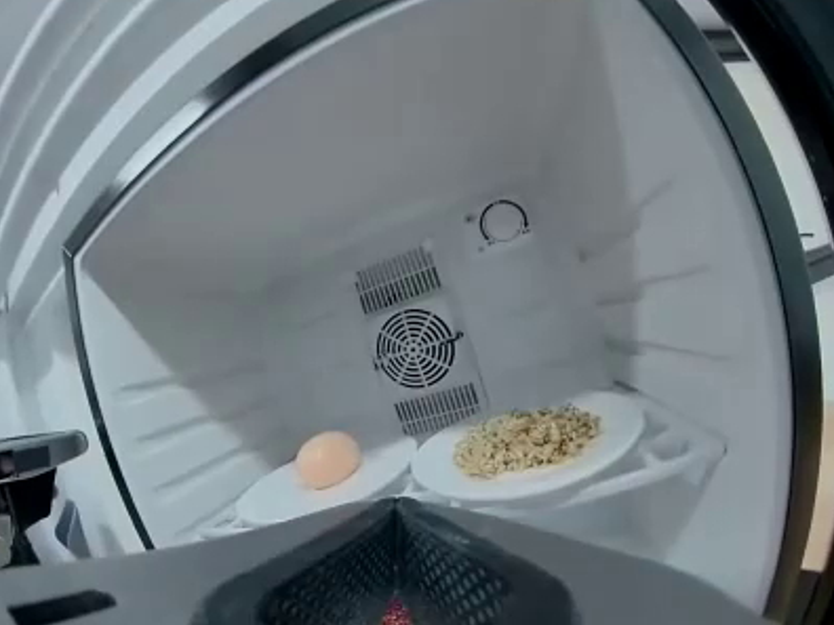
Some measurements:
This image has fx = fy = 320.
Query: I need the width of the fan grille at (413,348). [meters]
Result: 0.081 m
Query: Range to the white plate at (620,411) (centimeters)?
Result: 19.3 cm
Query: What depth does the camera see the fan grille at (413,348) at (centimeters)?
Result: 32.6 cm
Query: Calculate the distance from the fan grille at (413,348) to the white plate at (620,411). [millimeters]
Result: 197 mm
